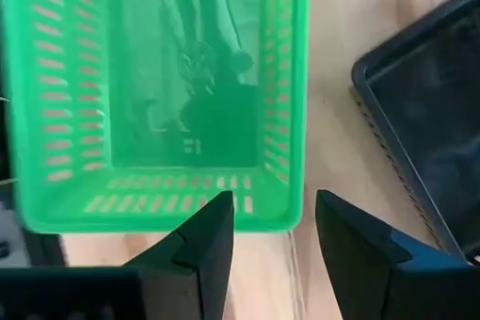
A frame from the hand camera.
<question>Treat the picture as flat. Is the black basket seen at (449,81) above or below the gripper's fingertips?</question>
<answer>Above.</answer>
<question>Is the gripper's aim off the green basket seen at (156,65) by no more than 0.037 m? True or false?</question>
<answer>False.</answer>
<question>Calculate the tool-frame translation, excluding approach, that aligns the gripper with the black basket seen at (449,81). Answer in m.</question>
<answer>Right by 0.106 m, then up by 0.033 m.</answer>
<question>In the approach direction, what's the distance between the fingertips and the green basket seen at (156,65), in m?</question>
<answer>Around 0.078 m.</answer>
